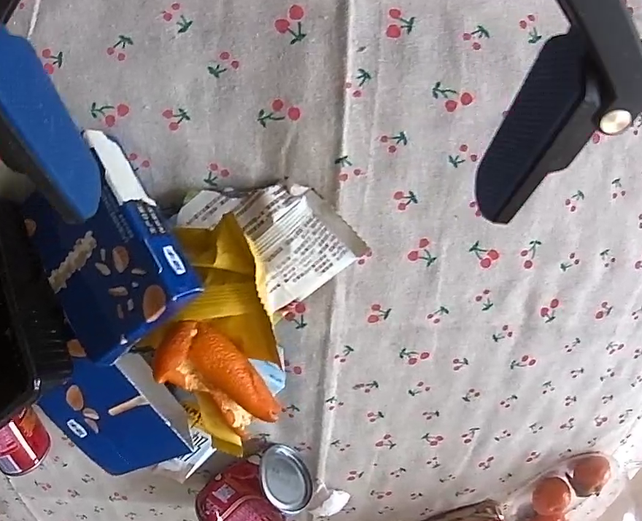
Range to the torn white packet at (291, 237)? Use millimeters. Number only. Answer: 204
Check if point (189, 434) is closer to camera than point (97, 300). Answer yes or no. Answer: No.
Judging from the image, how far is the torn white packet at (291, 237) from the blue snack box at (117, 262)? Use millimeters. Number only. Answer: 78
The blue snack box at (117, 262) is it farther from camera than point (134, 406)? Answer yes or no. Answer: No.
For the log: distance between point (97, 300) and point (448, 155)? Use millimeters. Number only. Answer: 171
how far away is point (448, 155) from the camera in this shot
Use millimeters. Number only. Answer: 205
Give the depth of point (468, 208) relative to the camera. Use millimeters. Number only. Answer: 219
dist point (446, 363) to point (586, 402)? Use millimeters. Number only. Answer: 142
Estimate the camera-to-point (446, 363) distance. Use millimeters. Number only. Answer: 267
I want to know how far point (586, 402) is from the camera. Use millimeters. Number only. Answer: 297
